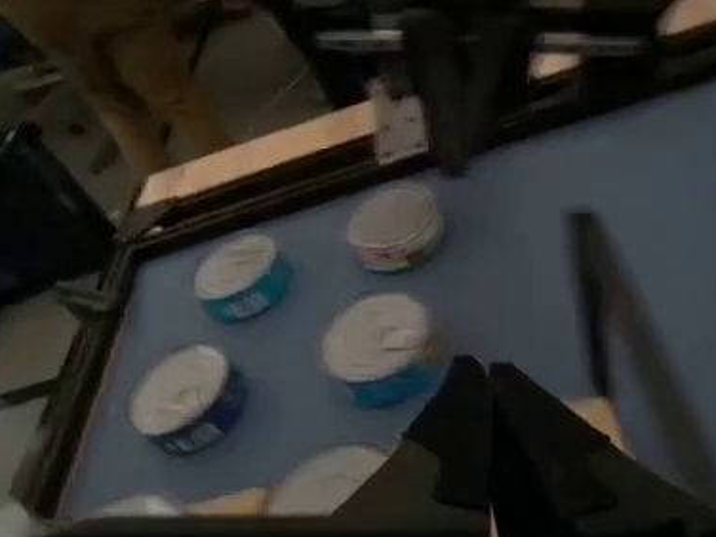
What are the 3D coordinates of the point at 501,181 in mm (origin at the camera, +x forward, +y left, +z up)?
(561, -134, 80)

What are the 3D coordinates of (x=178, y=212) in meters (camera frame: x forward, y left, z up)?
(0.716, 0.195, 0.062)

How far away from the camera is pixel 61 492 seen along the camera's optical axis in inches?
19.53

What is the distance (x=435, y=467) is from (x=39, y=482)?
51.3cm

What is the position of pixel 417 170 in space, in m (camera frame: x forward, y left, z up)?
(0.620, -0.062, 0.098)

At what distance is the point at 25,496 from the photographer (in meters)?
0.487

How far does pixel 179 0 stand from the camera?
3.504 meters

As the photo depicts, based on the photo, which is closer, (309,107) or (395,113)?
(395,113)

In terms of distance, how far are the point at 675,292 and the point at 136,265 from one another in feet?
1.743

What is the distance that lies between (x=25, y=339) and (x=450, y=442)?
2.521 m

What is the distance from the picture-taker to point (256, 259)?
22.20 inches

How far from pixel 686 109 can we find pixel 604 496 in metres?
0.573

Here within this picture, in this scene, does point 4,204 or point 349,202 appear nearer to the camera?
point 349,202

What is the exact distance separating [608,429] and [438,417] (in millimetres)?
267

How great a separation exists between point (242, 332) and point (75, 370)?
0.157 meters

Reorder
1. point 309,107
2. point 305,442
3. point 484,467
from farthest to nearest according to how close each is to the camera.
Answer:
point 309,107 → point 305,442 → point 484,467

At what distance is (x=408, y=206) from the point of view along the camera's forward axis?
21.16 inches

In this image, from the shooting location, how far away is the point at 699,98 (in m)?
0.537

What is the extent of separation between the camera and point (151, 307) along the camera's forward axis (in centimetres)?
62.6

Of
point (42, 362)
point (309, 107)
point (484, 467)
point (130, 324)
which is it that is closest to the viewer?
point (484, 467)

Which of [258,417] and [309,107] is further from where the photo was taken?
[309,107]

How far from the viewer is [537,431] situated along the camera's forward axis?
0.248 ft

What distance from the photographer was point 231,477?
1.460 ft
